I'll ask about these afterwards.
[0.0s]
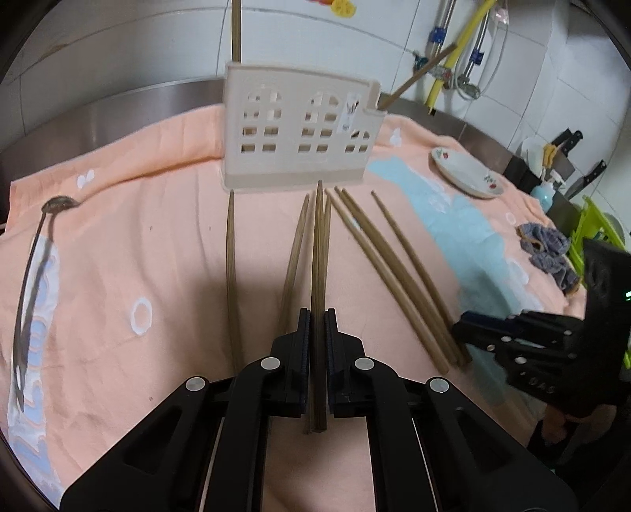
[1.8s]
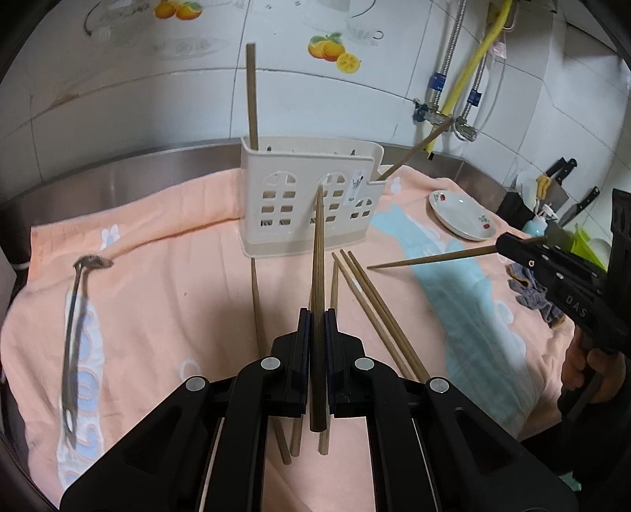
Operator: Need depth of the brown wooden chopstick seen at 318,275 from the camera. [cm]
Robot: 15.2
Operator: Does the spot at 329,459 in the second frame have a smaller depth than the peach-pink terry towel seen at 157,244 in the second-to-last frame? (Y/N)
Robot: Y.
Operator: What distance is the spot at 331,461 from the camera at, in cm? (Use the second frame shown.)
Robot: 14.9
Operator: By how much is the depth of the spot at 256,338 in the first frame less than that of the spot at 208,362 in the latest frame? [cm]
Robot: 4.2
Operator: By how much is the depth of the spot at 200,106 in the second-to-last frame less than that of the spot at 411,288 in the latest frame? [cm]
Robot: 7.5
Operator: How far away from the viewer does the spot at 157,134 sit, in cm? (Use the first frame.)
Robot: 22.6
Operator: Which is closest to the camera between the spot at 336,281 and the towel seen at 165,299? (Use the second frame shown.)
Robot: towel seen at 165,299
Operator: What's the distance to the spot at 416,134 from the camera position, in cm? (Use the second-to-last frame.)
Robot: 44.7
